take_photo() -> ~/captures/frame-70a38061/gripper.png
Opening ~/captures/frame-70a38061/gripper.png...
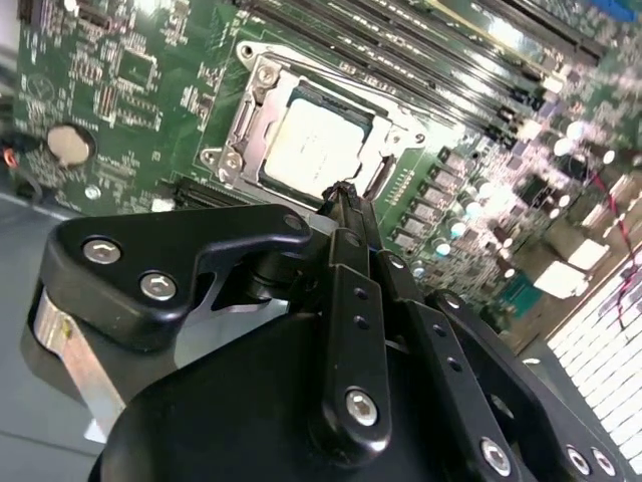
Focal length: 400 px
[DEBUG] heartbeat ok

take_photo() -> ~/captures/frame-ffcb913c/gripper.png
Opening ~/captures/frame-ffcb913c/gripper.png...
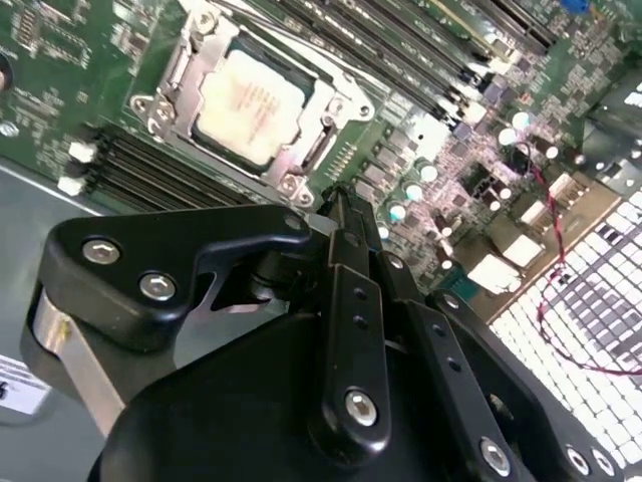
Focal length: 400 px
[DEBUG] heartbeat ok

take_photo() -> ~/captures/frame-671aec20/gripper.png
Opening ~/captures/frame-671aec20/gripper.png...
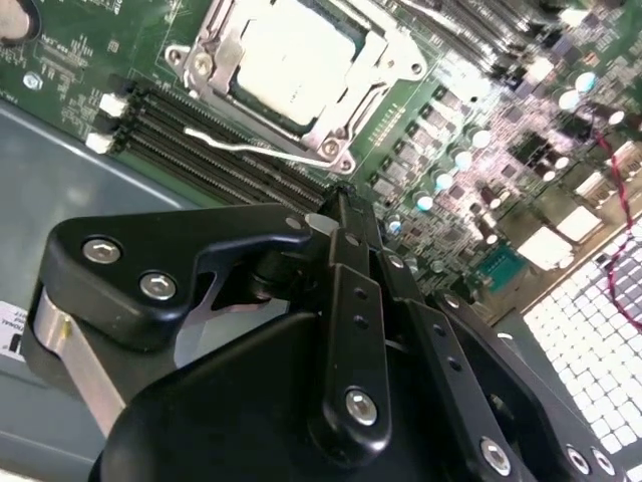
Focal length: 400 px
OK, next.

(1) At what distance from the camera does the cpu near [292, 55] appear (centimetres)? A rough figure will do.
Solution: approx. 17 cm
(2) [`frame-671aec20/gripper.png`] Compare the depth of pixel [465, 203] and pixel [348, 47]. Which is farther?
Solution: pixel [465, 203]
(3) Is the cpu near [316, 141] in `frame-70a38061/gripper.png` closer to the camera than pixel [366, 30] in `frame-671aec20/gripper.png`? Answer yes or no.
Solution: no
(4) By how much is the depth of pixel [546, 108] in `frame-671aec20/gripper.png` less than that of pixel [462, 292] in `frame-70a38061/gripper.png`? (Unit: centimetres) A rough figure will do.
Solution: 6 cm
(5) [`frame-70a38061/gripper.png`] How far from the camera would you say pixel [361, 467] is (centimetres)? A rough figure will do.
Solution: approx. 6 cm
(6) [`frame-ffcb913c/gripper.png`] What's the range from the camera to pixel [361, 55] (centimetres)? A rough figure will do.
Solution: approx. 18 cm
